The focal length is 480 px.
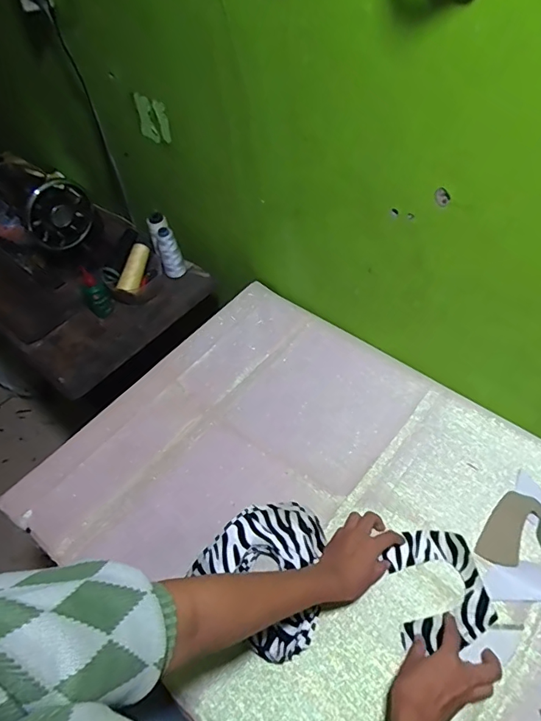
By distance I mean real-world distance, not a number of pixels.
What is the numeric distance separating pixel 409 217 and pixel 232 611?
0.52 m

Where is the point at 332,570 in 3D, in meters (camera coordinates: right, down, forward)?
(0.071, 0.243, 0.551)

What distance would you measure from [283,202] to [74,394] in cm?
54.2

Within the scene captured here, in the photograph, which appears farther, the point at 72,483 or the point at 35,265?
the point at 35,265

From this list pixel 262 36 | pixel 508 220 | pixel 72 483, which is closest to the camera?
pixel 508 220

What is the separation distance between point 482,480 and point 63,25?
43.28 inches

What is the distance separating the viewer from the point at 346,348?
2.945ft

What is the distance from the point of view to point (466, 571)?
0.63 m

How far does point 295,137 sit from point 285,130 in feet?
0.06

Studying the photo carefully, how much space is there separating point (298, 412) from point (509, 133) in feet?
1.64

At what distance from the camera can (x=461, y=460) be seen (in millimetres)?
735

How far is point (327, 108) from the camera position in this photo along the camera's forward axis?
2.129 feet

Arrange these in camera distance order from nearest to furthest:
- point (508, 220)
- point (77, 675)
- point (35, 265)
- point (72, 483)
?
point (77, 675), point (508, 220), point (72, 483), point (35, 265)

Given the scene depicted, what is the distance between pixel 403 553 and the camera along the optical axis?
65.6cm

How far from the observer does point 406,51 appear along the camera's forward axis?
20.06 inches

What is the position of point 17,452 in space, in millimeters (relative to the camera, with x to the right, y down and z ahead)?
(-910, 330, 1716)

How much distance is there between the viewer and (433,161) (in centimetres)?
56.6

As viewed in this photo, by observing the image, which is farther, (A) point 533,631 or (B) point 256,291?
(B) point 256,291

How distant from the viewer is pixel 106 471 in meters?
0.78

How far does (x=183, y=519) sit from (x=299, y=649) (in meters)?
0.23

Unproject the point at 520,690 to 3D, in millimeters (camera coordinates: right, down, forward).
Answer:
(293, 387, 557)

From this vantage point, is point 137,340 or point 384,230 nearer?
point 384,230

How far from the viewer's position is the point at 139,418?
2.705 feet
